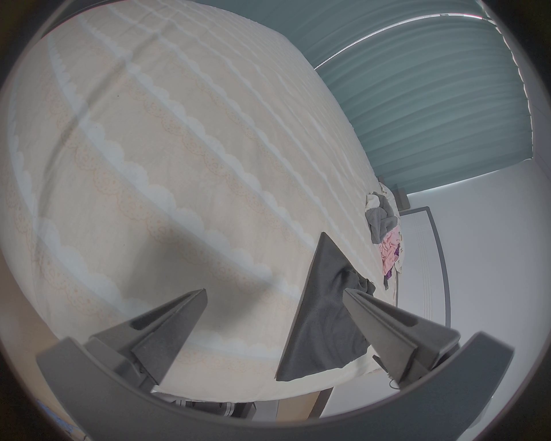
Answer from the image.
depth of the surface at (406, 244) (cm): 109.7
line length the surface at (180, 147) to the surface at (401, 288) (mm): 1512
